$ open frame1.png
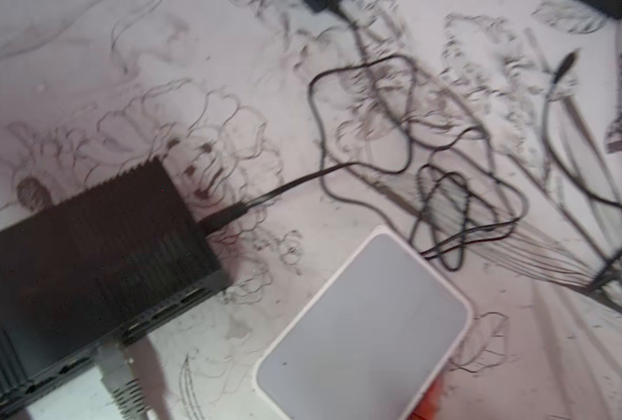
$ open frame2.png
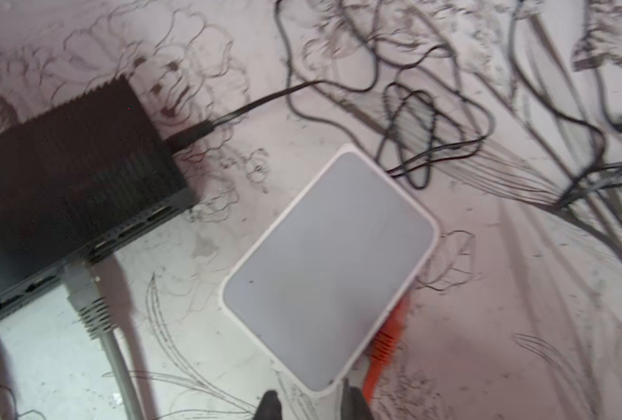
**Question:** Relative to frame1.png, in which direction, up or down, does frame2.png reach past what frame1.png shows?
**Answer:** down

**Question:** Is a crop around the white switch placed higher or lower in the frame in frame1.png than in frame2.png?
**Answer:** lower

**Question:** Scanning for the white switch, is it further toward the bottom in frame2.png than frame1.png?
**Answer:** no

